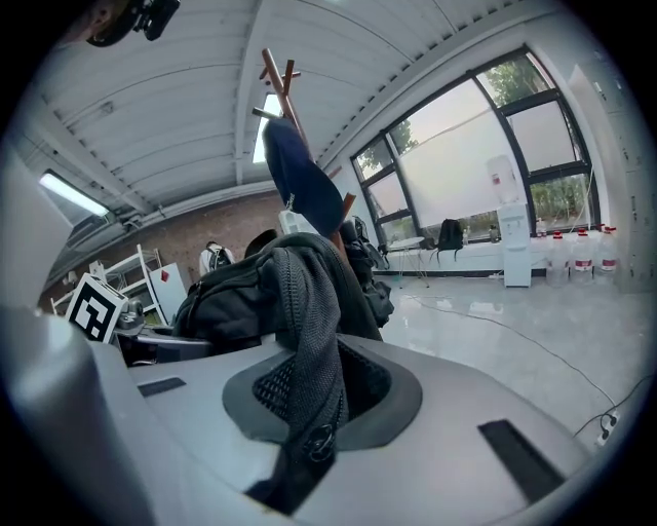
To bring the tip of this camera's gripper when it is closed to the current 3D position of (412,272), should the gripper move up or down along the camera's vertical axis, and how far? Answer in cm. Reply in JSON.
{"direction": "down", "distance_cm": 14.2}

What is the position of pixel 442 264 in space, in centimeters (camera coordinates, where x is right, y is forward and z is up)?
(162.0, 191.2, -5.0)

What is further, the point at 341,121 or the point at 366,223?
the point at 366,223

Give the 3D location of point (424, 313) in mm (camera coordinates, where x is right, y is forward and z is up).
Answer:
(970, 1383, -535)

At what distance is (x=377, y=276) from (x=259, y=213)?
8.952 ft

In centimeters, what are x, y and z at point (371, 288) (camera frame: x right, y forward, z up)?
(9.1, 32.5, -5.8)

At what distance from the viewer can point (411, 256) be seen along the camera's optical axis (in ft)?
7.61

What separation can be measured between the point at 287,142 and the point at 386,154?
283.8 centimetres

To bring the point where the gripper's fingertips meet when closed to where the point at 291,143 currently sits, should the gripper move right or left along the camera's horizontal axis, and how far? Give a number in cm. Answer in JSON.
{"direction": "left", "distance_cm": 5.8}

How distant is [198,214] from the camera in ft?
7.91

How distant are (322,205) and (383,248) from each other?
9.332 ft

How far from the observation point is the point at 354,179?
294.7 cm

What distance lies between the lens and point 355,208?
3.16 meters

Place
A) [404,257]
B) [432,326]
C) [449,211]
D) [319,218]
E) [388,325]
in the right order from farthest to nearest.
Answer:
[404,257]
[449,211]
[388,325]
[432,326]
[319,218]

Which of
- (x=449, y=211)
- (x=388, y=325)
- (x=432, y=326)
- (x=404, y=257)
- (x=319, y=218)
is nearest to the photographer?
(x=319, y=218)

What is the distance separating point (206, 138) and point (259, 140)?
0.76 meters

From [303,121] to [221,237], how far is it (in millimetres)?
2476

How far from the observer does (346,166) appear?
289.6 cm

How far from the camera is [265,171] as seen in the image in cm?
281.0

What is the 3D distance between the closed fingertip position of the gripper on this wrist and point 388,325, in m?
1.60

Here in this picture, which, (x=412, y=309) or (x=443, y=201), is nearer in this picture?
(x=412, y=309)

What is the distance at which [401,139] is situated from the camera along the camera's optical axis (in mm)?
1968

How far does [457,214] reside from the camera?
175.4 centimetres

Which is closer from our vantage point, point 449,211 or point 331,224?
point 331,224

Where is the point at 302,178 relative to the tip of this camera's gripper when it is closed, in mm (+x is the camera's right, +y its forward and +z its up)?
(-38, 136, 193)

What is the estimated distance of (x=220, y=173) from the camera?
2222 mm

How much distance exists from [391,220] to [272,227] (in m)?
2.38
